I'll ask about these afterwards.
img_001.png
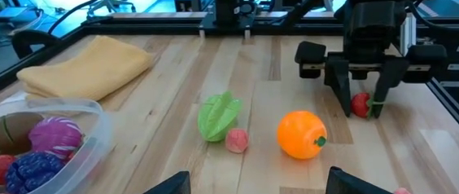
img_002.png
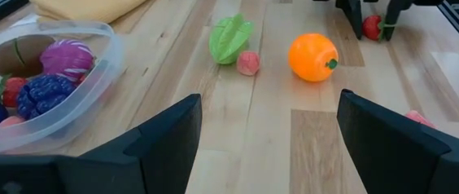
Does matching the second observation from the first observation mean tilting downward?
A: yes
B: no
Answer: A
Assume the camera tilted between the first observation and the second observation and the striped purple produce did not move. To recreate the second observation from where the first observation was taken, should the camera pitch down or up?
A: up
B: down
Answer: B
